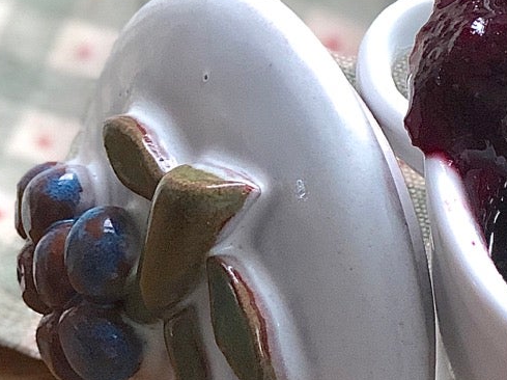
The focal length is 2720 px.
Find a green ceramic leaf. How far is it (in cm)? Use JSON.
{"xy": [244, 334], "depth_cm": 35.5}
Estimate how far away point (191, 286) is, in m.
0.363
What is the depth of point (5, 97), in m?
0.490
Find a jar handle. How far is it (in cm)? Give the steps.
Position in the image: (385, 66)
Edge pixels: (394, 2), (397, 158)
Apparent size = sqrt((397 - 394)**2 + (158 - 2)**2) = 156 px
Real size ~ 2.2 cm
Depth = focal length * real size / apparent size = 2720 * 2.2 / 156 = 38.4 cm
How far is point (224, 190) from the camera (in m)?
0.353
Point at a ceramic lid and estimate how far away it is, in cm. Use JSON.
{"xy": [260, 303], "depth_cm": 35.6}
